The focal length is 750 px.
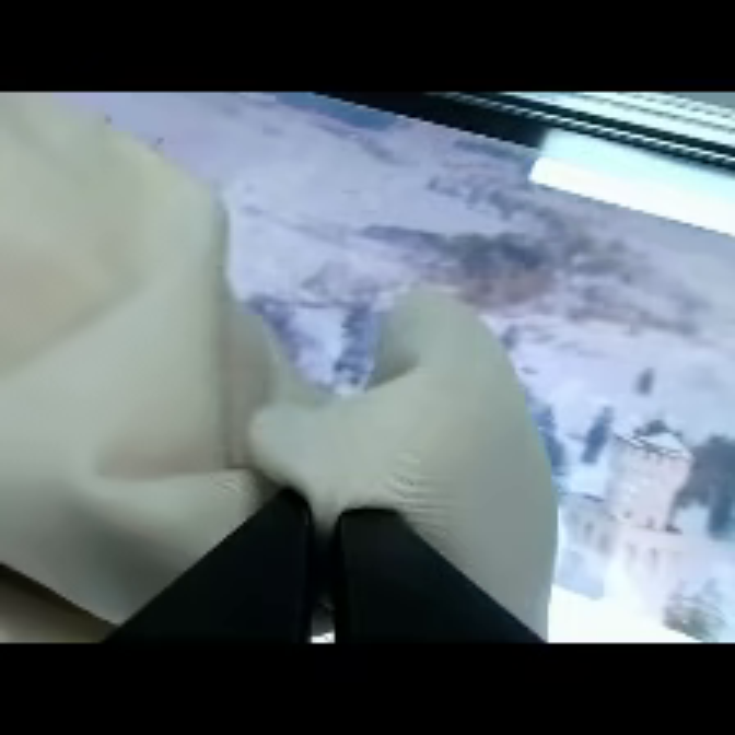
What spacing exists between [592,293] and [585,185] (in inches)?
4.28

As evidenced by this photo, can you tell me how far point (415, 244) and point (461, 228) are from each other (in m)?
0.044

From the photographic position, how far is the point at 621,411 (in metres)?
0.569

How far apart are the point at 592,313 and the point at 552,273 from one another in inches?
1.89

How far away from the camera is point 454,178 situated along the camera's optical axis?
26.89 inches

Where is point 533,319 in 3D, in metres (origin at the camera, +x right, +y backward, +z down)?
(0.174, -0.609, -0.071)

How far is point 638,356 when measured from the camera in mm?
588

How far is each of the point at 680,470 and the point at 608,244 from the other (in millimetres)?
206

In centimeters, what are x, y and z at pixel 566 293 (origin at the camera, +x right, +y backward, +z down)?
(20.4, -61.8, -9.4)

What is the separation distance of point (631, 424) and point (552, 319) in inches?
4.13

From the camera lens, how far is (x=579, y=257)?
633mm

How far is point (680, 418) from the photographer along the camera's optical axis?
1.847 ft

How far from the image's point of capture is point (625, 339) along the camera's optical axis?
1.954 ft

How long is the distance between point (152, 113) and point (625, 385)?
0.512 meters

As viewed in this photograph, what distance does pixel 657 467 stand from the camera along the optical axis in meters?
0.549

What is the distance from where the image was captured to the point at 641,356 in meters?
0.588

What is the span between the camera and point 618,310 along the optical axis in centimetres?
60.8

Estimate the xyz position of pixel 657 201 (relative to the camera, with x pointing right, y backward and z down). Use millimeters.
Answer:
(288, -641, -175)
